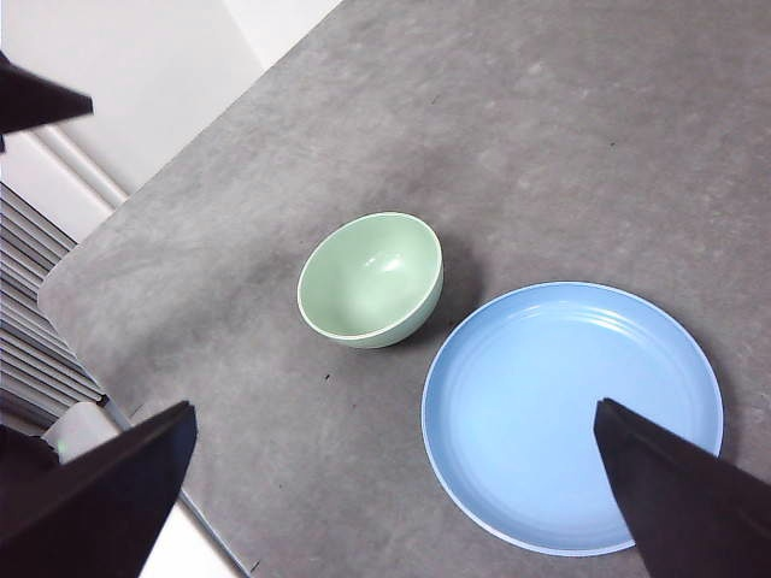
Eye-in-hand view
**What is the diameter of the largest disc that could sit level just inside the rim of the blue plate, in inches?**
7 in

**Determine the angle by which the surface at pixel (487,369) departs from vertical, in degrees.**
85°

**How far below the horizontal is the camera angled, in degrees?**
49°

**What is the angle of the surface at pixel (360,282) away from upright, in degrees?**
74°

